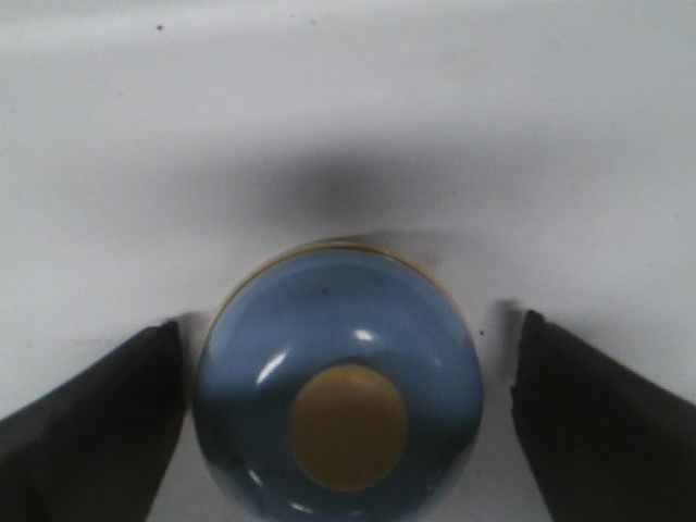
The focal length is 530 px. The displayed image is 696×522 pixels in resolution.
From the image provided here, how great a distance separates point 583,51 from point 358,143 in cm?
6.5

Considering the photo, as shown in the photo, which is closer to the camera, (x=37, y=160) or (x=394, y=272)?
(x=394, y=272)

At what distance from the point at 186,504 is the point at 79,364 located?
4.2cm

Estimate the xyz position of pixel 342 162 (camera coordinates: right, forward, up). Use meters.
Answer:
(-0.002, 0.137, 0.019)

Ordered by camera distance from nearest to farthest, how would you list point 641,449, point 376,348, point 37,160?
point 641,449, point 376,348, point 37,160

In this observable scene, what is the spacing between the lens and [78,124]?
0.433 ft

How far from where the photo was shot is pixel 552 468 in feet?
0.316

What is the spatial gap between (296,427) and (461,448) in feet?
0.107

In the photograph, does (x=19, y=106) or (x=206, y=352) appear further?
(x=19, y=106)

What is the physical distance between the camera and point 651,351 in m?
0.140

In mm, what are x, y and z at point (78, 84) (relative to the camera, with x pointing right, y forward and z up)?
(-67, 133, 38)

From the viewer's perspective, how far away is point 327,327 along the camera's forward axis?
0.096 m

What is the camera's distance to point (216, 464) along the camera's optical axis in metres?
0.100

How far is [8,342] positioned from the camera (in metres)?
0.128

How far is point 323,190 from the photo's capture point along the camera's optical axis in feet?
0.446

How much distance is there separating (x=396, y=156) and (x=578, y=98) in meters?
0.051

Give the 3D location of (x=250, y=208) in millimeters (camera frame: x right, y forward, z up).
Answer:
(-25, 134, 7)

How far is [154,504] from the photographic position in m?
0.128

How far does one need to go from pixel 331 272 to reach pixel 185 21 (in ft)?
0.257

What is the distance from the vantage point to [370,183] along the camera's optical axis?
0.137m

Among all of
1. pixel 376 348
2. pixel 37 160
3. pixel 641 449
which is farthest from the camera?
pixel 37 160

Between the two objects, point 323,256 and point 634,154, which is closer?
point 323,256
